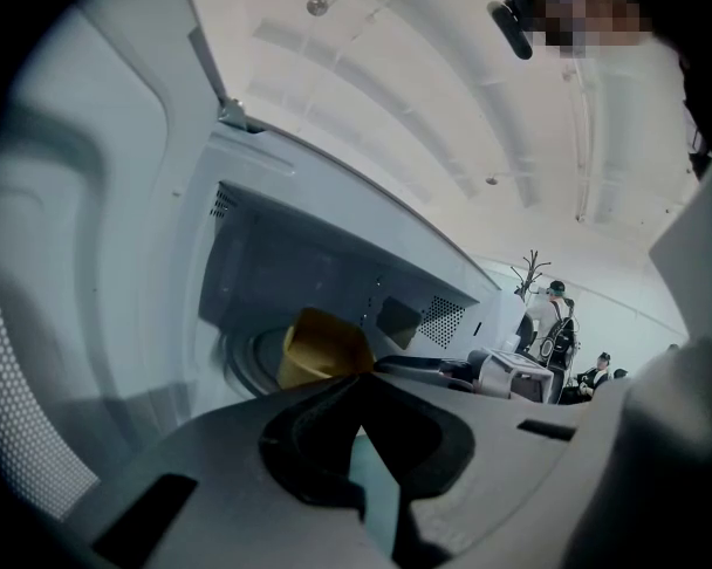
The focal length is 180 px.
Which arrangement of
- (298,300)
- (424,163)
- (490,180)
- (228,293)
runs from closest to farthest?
(228,293) < (298,300) < (490,180) < (424,163)

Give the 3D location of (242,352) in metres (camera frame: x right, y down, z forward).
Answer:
(-0.150, 0.090, 0.203)

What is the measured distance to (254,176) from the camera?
0.238ft

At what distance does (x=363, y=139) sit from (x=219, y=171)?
475.5cm

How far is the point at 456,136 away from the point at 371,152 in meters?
2.067

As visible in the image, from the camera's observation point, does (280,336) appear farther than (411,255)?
Yes

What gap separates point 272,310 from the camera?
12.95 inches

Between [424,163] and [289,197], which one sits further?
[424,163]

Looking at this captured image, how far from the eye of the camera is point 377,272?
42.4 cm

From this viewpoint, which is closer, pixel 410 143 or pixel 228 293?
pixel 228 293

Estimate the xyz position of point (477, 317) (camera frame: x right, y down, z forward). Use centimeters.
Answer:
(16.8, 4.6, 21.5)

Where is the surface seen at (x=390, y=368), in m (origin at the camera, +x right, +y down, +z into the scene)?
(0.038, 0.092, 0.181)

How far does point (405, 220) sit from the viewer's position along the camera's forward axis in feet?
0.380

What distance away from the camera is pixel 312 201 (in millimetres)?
89

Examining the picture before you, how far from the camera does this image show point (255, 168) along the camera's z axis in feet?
0.234

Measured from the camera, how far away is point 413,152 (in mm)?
3360

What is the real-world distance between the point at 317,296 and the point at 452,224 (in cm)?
511.5

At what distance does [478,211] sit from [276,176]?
5.253 metres

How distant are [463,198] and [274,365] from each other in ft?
18.438

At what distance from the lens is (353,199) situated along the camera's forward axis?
97mm

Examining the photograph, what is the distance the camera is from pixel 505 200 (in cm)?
330.8

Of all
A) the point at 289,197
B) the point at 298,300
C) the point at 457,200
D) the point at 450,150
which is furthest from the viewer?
the point at 457,200

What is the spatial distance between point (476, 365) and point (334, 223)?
7.27 inches
